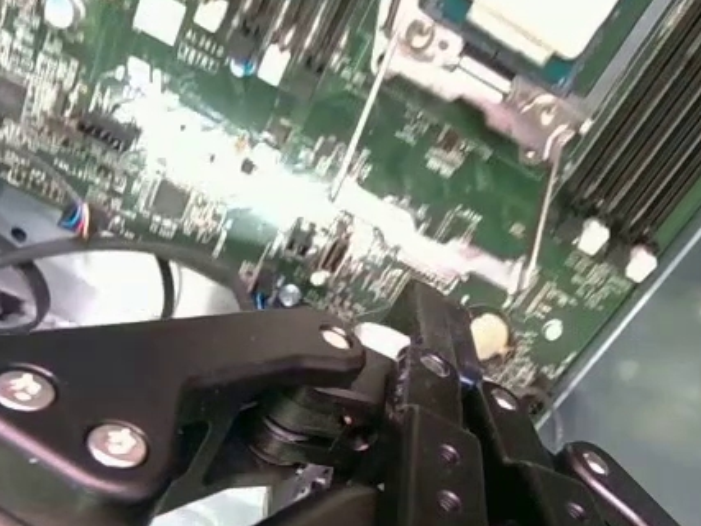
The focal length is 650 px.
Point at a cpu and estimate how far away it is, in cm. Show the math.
Location: (549, 2)
Opposite edges: (465, 17), (606, 17)
Size in pixels = 606 - 465 = 141 px
True size ≈ 4.2 cm
Distance = focal length * true size / size in pixels = 650 * 4.2 / 141 = 19.4 cm
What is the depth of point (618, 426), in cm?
22.4
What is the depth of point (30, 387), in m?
0.073
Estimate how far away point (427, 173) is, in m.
0.223
